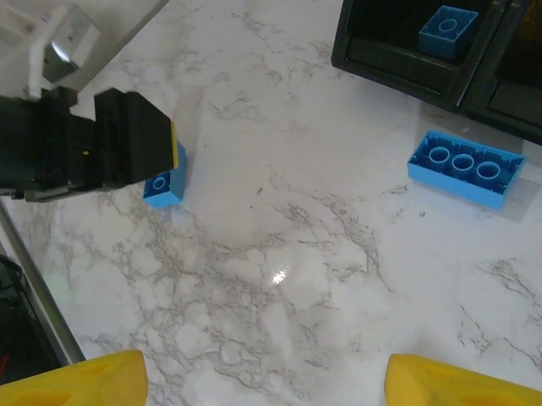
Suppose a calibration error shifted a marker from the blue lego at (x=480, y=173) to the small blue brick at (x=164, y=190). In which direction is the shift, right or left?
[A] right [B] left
[B] left
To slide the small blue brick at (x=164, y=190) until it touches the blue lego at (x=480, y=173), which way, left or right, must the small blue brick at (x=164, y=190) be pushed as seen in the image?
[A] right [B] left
[A] right
